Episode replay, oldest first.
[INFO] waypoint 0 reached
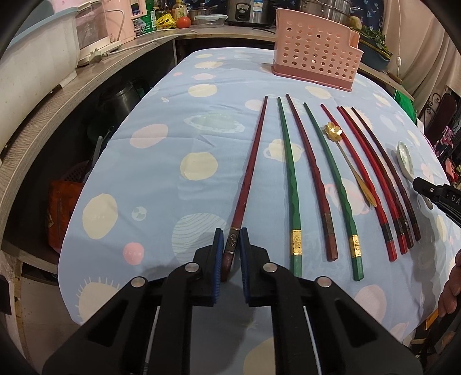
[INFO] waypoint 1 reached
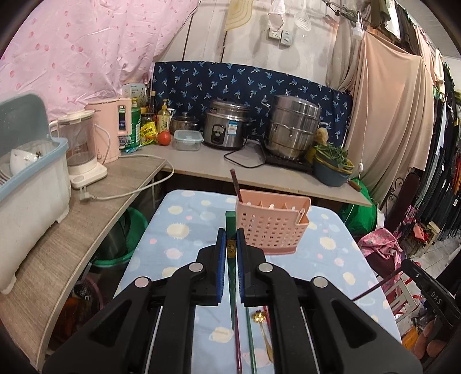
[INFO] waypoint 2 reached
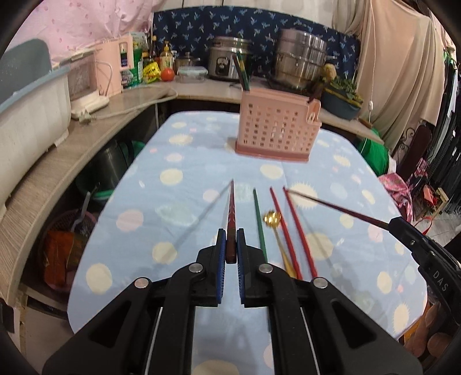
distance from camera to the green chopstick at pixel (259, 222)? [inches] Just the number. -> 10.7
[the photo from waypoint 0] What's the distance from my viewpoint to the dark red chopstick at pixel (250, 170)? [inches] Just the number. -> 6.3
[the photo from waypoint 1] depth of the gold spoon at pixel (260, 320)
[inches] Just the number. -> 10.5
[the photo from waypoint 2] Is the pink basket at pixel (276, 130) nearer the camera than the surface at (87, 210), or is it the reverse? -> pink basket at pixel (276, 130)
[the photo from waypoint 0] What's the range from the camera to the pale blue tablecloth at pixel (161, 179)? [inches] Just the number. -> 6.1
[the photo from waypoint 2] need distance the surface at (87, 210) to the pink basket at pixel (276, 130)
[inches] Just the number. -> 24.2
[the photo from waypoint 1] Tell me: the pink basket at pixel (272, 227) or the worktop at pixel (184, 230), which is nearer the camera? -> pink basket
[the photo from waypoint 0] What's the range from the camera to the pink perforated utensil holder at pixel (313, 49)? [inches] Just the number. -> 9.0
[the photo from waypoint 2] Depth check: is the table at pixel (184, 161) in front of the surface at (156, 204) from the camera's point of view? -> Nope
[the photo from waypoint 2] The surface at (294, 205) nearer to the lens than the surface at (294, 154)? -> Yep
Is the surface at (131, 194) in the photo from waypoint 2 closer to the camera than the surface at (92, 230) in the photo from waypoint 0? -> Nope
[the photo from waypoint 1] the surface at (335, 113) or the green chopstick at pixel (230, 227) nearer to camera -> green chopstick at pixel (230, 227)
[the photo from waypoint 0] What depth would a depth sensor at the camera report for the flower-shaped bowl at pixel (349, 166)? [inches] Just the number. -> 6.6
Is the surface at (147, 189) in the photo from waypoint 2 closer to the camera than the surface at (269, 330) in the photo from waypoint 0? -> Nope
